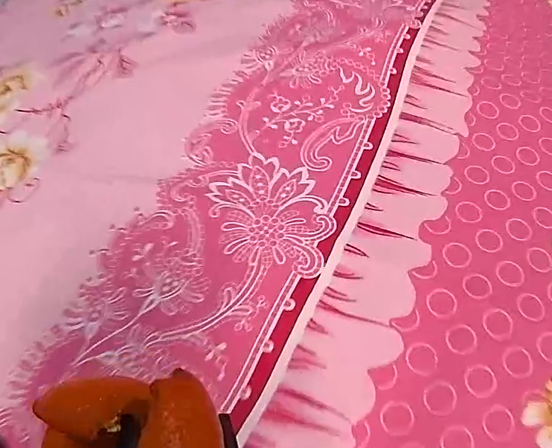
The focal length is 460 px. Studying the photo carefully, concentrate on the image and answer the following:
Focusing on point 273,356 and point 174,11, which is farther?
point 174,11

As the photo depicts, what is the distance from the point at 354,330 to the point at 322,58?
22.2 cm

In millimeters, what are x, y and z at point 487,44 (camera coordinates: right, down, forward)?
(181, -155, 333)

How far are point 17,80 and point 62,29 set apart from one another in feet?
0.405

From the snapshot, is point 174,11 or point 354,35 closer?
point 354,35

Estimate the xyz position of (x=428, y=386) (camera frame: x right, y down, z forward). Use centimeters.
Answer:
(7.1, 6.8, 18.7)

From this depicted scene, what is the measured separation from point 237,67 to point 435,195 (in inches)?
7.75

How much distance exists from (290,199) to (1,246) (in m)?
0.217

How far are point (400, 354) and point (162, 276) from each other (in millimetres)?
136

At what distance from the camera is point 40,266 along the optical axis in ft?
0.909

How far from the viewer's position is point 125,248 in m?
0.270

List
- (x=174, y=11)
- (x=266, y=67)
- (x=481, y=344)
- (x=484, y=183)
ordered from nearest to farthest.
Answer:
1. (x=481, y=344)
2. (x=484, y=183)
3. (x=266, y=67)
4. (x=174, y=11)

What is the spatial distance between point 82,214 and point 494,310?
0.863ft

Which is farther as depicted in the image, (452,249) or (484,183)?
(484,183)

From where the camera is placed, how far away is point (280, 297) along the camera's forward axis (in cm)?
22.9

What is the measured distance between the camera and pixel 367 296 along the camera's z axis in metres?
0.221

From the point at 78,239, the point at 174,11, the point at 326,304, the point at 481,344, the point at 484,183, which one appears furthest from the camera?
the point at 174,11

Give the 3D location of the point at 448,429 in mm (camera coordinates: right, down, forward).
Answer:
(79, 83, 173)

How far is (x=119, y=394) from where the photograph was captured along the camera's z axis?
0.100 meters

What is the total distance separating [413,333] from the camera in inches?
8.07

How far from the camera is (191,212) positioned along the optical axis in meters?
0.277

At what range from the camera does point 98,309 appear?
9.62 inches

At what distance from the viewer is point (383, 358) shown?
20.0 cm
